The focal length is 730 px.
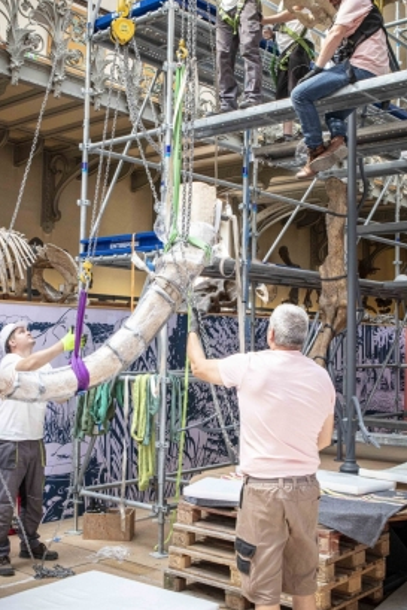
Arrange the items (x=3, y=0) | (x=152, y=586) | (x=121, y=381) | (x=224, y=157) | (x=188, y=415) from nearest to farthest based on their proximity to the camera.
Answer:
(x=152, y=586) < (x=121, y=381) < (x=188, y=415) < (x=3, y=0) < (x=224, y=157)

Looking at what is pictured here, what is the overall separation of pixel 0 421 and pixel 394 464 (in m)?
3.97

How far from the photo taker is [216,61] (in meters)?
6.73

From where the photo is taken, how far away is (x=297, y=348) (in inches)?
163

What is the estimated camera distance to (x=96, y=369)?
119 inches

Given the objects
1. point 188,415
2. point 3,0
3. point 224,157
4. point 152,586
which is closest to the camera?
point 152,586

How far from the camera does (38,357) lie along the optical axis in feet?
11.2

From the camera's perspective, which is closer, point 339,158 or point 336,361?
point 339,158

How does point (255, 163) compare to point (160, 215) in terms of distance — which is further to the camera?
point (255, 163)

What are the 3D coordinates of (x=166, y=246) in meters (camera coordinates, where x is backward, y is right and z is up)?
(-3.60, -0.18, 0.29)

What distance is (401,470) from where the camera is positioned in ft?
21.8

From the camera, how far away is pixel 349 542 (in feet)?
17.3

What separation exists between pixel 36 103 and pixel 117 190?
4.43 meters

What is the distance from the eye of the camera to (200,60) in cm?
792

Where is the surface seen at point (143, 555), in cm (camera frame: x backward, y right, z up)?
(-677, -55, -230)

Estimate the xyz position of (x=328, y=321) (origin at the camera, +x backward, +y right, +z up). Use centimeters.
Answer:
(-838, 142, -18)

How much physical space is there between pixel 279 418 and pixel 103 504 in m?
4.57

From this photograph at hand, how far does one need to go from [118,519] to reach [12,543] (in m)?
1.04

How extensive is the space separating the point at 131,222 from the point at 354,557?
44.0 ft

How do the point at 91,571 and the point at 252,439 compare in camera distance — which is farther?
the point at 91,571

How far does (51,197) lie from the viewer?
1580 centimetres

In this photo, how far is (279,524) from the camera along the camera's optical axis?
3.87 metres

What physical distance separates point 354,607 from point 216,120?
4.23 m
